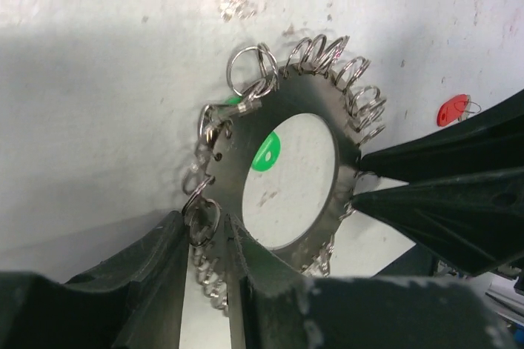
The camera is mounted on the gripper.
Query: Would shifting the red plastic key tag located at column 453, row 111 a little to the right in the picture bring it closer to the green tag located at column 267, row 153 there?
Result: No.
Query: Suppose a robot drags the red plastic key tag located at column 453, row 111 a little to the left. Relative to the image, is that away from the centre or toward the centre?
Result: Toward the centre.
